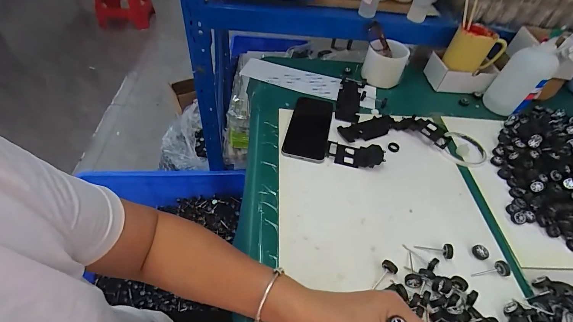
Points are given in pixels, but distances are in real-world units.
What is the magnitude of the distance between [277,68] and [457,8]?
0.457m

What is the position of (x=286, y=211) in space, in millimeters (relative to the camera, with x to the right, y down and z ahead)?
(0, 74, 421)

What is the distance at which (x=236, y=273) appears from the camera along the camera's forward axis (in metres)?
0.300

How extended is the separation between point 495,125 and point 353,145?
32.2cm

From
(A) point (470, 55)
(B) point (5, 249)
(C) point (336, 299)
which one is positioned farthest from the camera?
(A) point (470, 55)

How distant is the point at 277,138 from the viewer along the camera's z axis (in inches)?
20.50

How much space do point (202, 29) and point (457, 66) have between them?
58.5 centimetres

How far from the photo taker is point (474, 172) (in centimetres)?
51.3

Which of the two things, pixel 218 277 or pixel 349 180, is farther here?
pixel 349 180

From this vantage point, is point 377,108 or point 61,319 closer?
point 61,319

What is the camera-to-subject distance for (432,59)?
66.9 centimetres

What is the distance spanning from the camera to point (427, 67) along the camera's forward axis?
0.697 m

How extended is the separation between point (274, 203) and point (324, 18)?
0.463 m

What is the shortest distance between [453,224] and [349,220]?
15.6cm

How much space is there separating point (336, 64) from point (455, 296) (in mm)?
518

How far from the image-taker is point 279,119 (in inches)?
21.74

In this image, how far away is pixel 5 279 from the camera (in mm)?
165

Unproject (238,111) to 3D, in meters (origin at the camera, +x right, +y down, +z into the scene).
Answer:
(-0.144, -0.149, 0.874)

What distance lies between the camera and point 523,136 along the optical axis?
55.3 centimetres

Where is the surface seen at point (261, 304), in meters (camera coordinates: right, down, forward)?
(-0.024, 0.142, 0.287)

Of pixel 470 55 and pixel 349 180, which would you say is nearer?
pixel 349 180

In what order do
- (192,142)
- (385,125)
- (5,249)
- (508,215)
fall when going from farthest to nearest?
(192,142)
(385,125)
(508,215)
(5,249)

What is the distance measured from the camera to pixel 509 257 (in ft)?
1.342
